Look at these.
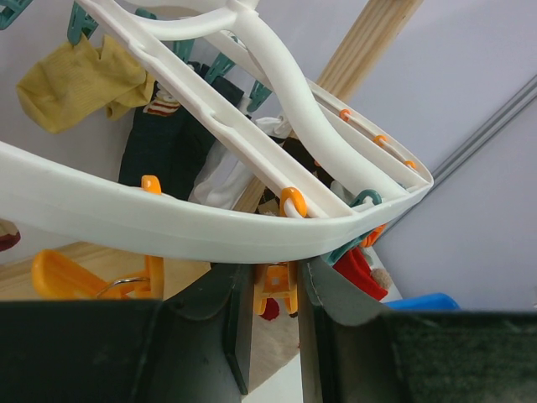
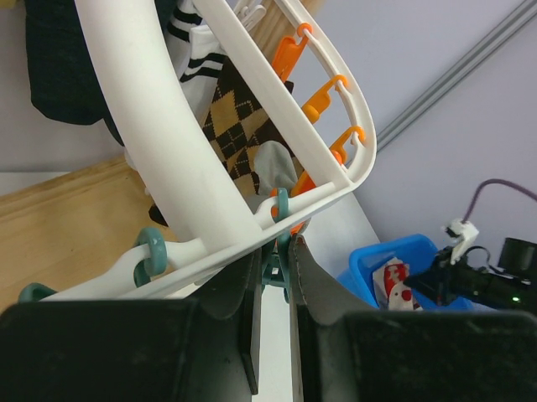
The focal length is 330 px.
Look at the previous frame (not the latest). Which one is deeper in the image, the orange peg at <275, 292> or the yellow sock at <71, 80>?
The yellow sock is deeper.

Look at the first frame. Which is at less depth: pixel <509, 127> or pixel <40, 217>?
Pixel <40, 217>.

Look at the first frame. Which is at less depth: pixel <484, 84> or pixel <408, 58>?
Pixel <408, 58> is nearer.

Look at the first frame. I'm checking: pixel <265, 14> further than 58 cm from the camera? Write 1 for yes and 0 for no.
0

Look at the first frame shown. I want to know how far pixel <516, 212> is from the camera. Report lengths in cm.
Around 74.6 cm.

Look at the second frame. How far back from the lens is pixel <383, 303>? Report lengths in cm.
The camera is 73.9 cm from pixel <383, 303>.

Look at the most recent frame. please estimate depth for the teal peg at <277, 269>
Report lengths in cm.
14.1 cm or so.

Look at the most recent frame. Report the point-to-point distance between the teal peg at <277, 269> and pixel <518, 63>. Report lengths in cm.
They're about 77.1 cm apart.

